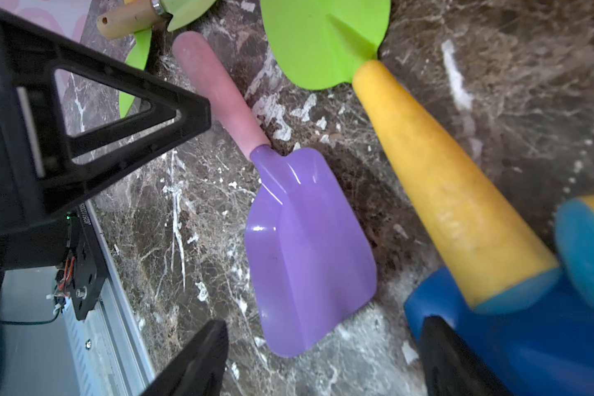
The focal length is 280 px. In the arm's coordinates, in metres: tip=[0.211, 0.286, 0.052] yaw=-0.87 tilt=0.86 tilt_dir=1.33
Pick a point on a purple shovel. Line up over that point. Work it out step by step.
Purple shovel: pixel (306, 243)
Spot straight below the gripper: (370, 311)
Offset right in the picture ≈ -0.022 m
Offset up in the picture ≈ 0.028 m
Picture right, in the arm's axes = (cos(yaw), sin(yaw)) = (cos(-0.87), sin(-0.87)) = (0.645, -0.764)
Picture up, in the arm's axes = (-sin(yaw), cos(yaw)) = (0.764, 0.645)
Move = offset right × picture right + offset up × picture up = -0.022 × (0.645, -0.764) + 0.028 × (0.764, 0.645) = (0.007, 0.035) m
New position = tip + move = (0.211, 0.286) + (0.007, 0.035) = (0.218, 0.321) m
Length of the move = √(0.007² + 0.035²) = 0.036 m
Lined up before moving (within 0.02 m)? 0.036 ≥ 0.02, so no
